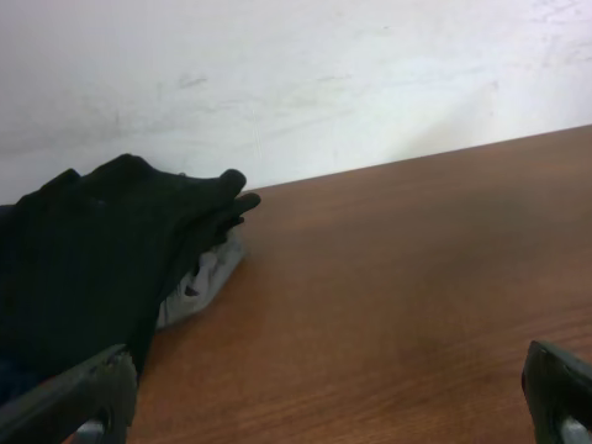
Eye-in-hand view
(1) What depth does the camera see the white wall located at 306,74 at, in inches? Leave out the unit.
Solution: 22.0
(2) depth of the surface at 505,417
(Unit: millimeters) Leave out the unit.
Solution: 247
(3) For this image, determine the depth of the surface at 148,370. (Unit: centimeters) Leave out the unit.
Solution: 34.2
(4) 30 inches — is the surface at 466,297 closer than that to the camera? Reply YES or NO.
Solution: YES
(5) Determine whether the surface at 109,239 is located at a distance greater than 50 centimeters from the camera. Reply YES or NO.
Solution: NO
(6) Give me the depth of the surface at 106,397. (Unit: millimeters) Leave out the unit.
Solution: 87
